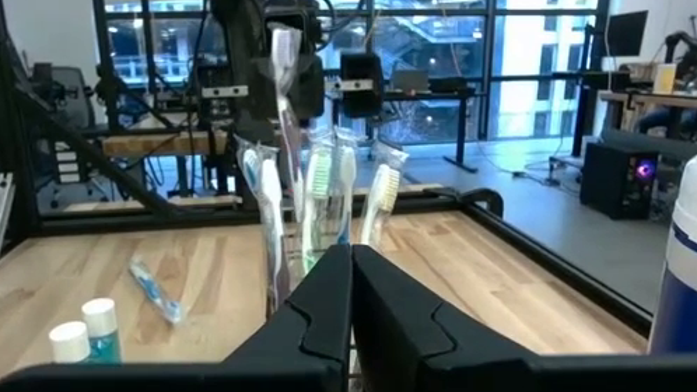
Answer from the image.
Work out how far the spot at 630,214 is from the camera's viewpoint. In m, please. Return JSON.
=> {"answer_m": 2.99}
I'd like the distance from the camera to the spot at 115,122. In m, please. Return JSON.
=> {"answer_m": 2.05}
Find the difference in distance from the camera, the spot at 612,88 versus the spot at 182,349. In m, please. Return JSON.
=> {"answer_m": 3.07}
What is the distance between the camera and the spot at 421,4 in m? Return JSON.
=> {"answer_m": 4.32}
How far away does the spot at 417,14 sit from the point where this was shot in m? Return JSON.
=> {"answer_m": 4.33}
